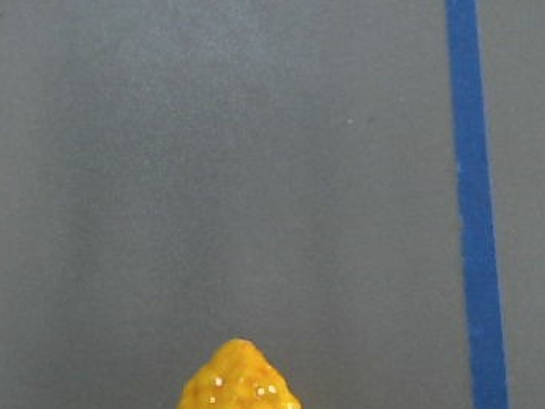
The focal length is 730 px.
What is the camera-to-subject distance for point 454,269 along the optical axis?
0.721 ft

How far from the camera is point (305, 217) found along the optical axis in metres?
0.219

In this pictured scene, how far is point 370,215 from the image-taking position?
222 millimetres

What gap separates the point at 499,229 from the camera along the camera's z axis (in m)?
0.226

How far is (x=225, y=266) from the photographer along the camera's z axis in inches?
8.31

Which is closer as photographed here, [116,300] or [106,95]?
[116,300]

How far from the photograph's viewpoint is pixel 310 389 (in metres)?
0.202

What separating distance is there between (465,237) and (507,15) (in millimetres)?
80

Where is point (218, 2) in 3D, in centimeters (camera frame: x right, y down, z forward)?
(-1.8, -6.5, 24.0)

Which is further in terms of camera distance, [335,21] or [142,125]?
[335,21]

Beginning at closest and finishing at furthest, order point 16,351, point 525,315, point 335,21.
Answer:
point 16,351 < point 525,315 < point 335,21

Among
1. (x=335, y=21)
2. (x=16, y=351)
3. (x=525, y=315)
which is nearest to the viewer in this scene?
(x=16, y=351)

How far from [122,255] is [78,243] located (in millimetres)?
13

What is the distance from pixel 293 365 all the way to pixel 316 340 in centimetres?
1.0

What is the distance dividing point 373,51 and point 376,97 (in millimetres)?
16

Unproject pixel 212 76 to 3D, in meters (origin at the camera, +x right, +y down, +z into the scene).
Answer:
(-0.019, -0.040, 0.231)

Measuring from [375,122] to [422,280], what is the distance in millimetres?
52

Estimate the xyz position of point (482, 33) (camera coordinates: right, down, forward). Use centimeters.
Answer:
(6.8, -5.5, 24.8)

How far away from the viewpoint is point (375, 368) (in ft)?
0.678

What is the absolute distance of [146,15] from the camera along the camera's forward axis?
0.772ft

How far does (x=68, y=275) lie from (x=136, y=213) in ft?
0.088

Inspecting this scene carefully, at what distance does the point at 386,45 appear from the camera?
0.795ft

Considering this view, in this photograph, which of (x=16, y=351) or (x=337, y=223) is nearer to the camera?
(x=16, y=351)
